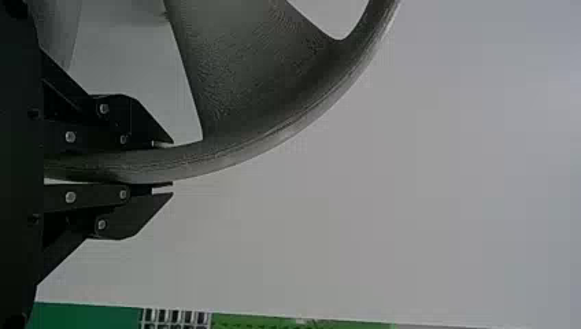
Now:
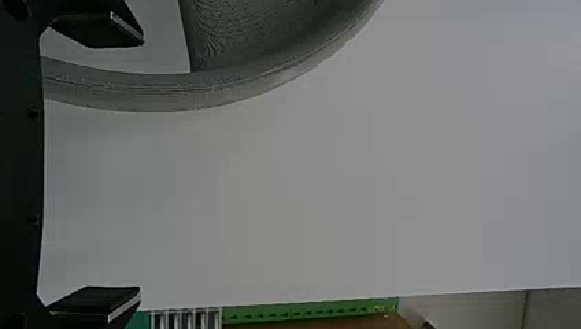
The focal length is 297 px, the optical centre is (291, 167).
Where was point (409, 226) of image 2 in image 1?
[345, 259]
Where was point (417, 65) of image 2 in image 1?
[359, 125]
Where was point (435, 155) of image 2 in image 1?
[371, 200]
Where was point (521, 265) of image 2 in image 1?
[449, 303]
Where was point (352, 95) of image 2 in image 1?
[302, 146]
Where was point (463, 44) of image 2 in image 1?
[401, 111]
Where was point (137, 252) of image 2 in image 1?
[117, 258]
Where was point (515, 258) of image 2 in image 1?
[444, 296]
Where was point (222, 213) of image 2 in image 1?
[188, 232]
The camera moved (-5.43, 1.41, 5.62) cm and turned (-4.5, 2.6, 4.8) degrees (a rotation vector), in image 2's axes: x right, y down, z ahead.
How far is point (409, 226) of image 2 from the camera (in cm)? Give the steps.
Match in image 1: (345, 259)
Lens distortion: small
Corrected for the turn = (345, 259) rotated by (4.5, -2.6, -4.8) degrees = (337, 229)
Parallax in x = 337 − 409 = -72 px
Pixels from centre = 337 − 291 = 46 px
Depth = (focal length × move right − pixels from centre × move ahead) ÷ parallax = (297 × (-5.43) − 46 × 5.62) ÷ (-72) = (-1612.71 − 258.52) ÷ (-72) = -1871.23 ÷ (-72) = 26.0 cm
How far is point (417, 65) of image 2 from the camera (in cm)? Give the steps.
Match in image 1: (359, 125)
Lens distortion: small
Corrected for the turn = (359, 125) rotated by (4.5, -2.6, -4.8) degrees = (341, 96)
Parallax in x = 341 − 417 = -76 px
Pixels from centre = 341 − 291 = 50 px
Depth = (focal length × move right − pixels from centre × move ahead) ÷ parallax = (297 × (-5.43) − 50 × 5.62) ÷ (-76) = (-1612.71 − 281) ÷ (-76) = -1893.71 ÷ (-76) = 24.9 cm
